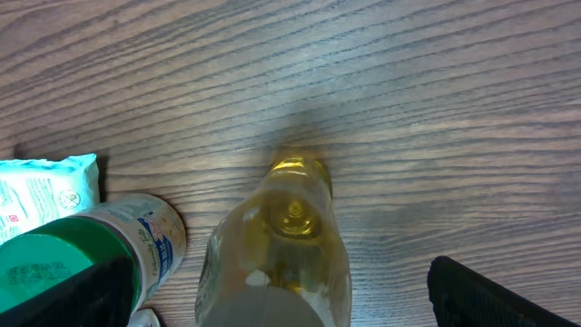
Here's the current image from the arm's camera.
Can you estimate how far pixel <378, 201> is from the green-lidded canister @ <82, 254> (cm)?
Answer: Just about 16.9 cm.
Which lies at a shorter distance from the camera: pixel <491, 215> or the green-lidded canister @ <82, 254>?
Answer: The green-lidded canister @ <82, 254>, it seems.
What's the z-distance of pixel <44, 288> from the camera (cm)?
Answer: Around 13.6 cm.
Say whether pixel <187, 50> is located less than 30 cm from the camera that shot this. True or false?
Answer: True
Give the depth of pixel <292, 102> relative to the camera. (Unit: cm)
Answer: Depth: 19.8 cm.
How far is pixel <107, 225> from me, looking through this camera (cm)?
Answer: 15.3 cm from the camera.
